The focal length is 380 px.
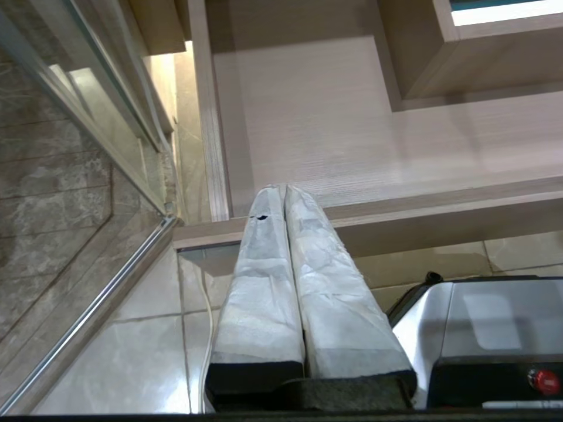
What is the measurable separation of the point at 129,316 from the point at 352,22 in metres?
0.606

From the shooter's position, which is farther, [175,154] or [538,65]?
[175,154]

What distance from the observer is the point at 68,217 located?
2.252 feet

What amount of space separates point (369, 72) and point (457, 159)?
168 mm

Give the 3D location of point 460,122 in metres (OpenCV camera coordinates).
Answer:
(0.238, -0.119, 0.539)

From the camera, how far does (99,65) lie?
45.8cm

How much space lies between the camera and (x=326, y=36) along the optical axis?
556mm

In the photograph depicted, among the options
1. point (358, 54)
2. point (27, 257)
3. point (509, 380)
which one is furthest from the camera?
point (27, 257)

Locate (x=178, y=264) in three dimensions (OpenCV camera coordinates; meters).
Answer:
(-0.196, 0.102, 0.704)

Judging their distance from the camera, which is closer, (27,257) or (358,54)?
(358,54)

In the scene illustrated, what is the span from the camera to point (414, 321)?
478 millimetres

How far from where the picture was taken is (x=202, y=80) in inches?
15.14

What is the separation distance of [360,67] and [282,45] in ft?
0.374

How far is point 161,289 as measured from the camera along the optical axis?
68.5 centimetres

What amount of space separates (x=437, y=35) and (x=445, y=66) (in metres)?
0.053

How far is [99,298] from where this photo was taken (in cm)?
63.7

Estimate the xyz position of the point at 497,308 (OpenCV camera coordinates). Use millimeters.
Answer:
(262, 120, 489)

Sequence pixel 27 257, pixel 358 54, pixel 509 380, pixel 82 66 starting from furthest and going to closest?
pixel 27 257 → pixel 358 54 → pixel 509 380 → pixel 82 66

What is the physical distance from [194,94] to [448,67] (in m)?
0.513

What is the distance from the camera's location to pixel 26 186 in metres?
0.696

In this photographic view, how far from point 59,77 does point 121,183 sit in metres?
0.422

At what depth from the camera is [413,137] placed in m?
0.527

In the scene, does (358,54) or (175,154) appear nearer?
(358,54)
